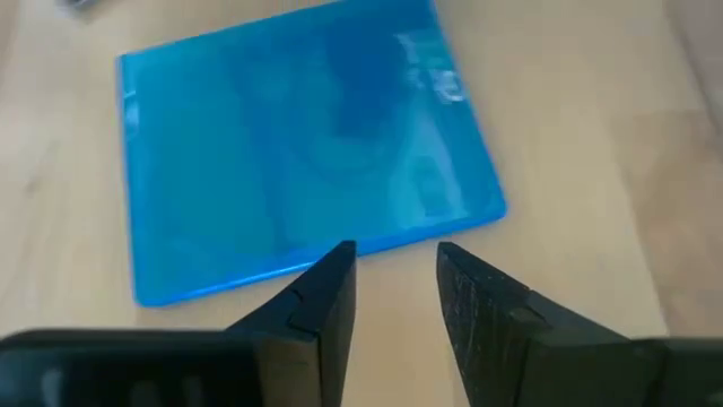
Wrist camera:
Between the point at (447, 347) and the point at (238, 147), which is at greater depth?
point at (238, 147)
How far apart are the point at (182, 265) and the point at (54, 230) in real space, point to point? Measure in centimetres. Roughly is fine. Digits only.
8
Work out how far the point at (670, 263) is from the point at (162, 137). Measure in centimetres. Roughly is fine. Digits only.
24
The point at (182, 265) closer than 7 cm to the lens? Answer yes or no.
no
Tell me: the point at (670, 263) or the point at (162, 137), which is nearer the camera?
point at (670, 263)
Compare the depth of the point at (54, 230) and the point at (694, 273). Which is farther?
point at (54, 230)
